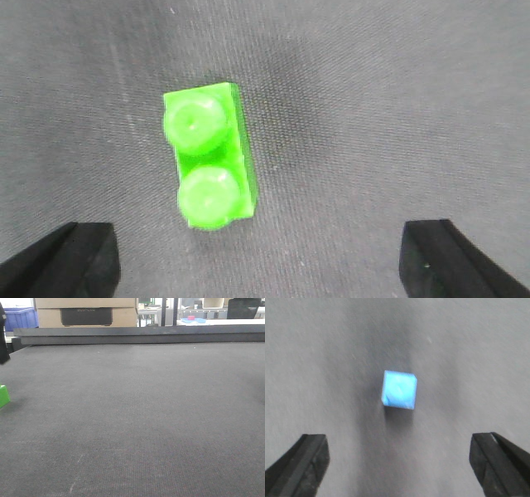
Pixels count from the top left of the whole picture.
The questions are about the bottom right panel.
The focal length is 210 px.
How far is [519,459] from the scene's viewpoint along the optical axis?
8.5 centimetres

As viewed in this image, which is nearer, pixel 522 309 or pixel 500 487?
pixel 500 487

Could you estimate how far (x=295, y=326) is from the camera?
27.9cm

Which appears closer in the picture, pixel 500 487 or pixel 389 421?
pixel 500 487

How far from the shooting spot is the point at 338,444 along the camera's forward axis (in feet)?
0.889

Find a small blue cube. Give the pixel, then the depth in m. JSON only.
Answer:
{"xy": [398, 390], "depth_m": 0.249}

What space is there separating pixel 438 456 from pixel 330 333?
21.1 cm

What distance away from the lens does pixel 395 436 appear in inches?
10.98

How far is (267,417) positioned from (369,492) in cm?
16.1

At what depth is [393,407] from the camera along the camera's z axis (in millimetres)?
271

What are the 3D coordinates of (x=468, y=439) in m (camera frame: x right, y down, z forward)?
(0.089, 0.053, 0.272)

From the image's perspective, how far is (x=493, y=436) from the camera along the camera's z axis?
10.6 centimetres

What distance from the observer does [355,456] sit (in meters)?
0.271

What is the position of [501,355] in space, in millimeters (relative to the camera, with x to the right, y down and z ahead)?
(140, -57, 287)

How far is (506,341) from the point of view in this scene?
287mm

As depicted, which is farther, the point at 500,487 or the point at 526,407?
the point at 526,407

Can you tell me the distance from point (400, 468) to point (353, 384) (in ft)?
0.407

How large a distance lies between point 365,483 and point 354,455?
4.0cm
